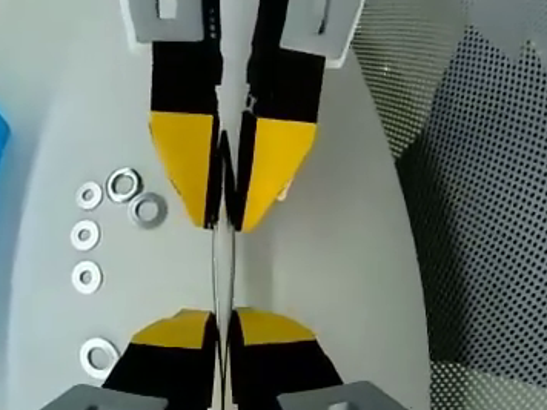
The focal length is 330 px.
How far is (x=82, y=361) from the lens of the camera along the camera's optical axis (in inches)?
4.62

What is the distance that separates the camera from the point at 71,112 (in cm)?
16.6

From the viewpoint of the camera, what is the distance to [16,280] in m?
0.12

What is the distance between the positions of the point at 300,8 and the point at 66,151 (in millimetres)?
148

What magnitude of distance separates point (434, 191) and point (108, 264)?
183 millimetres

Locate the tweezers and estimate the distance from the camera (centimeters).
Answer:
(217, 261), 14.3 centimeters

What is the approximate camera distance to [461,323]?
0.15 m

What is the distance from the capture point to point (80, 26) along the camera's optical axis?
0.20 meters

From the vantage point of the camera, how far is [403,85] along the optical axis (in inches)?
7.78

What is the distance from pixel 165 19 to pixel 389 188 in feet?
0.44

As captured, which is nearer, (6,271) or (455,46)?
(6,271)

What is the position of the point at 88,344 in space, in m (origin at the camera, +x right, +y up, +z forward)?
(-0.080, -0.066, 0.120)

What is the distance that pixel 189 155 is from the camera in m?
0.10

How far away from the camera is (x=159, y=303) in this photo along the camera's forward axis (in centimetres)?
13.3

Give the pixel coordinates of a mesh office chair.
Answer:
(521, 178)

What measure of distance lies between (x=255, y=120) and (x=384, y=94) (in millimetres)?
143

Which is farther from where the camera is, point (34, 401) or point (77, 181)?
point (77, 181)

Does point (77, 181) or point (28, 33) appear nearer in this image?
point (77, 181)

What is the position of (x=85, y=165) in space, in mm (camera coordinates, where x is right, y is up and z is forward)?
(-101, 20, 154)
